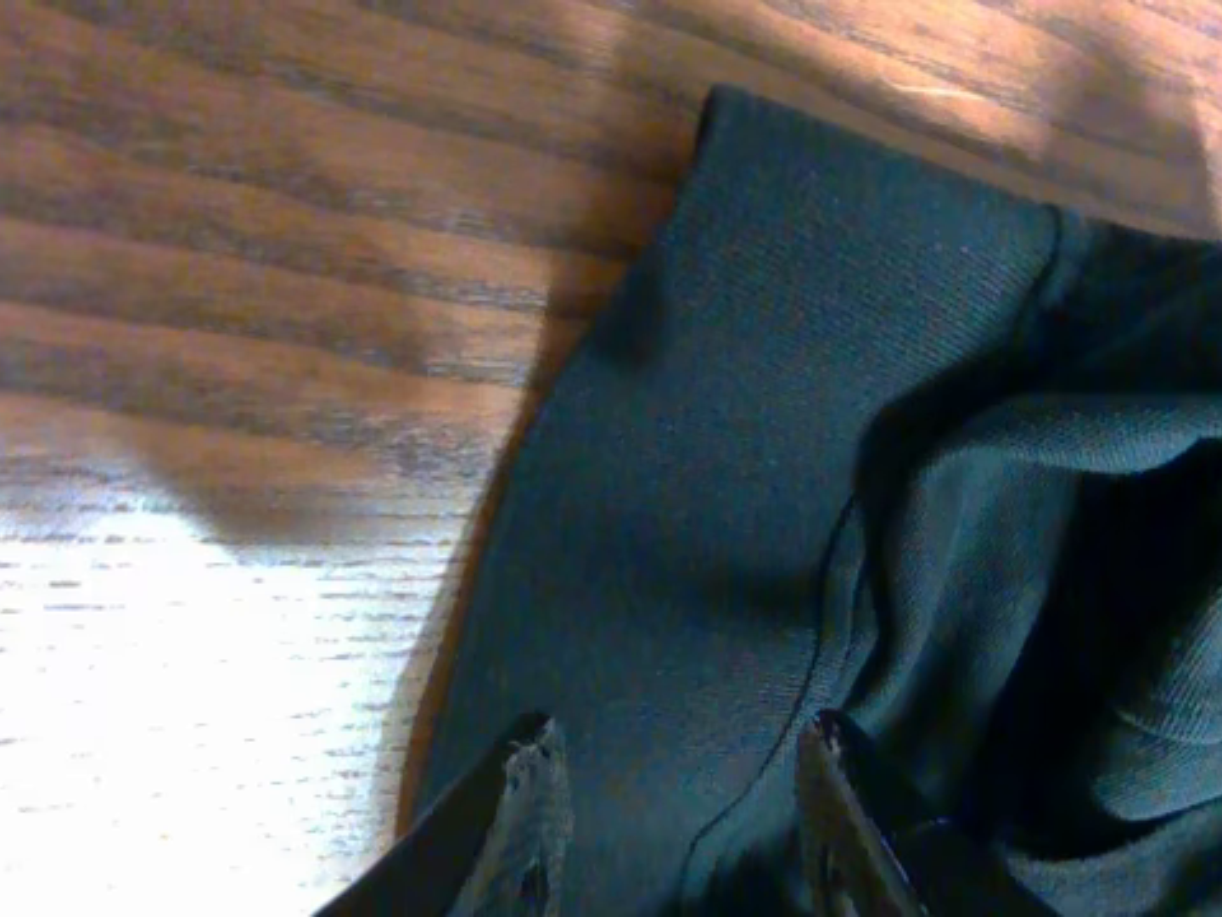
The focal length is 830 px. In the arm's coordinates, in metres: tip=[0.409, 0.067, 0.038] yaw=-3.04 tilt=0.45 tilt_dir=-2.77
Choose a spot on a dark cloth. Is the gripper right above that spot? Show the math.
Dark cloth: pixel (996, 472)
Spot straight below the gripper: (563, 587)
Gap right in the picture ≈ 0.071 m
Gap up in the picture ≈ 0.015 m
Picture right, in the arm's axes = (cos(yaw), sin(yaw)) = (cos(-3.04), sin(-3.04)) = (-0.995, -0.101)
Picture up, in the arm's axes = (-sin(yaw), cos(yaw)) = (0.101, -0.995)
Move = gap right × picture right + gap up × picture up = 0.071 × (-0.995, -0.101) + 0.015 × (0.101, -0.995) = (-0.069, -0.022) m
Target = tip + move = (0.409, 0.067) + (-0.069, -0.022) = (0.340, 0.045) m
Length of the move = √((-0.069)² + (-0.022)²) = 0.072 m
Lined up (within 0.02 m)? 0.072 ≥ 0.02, so no
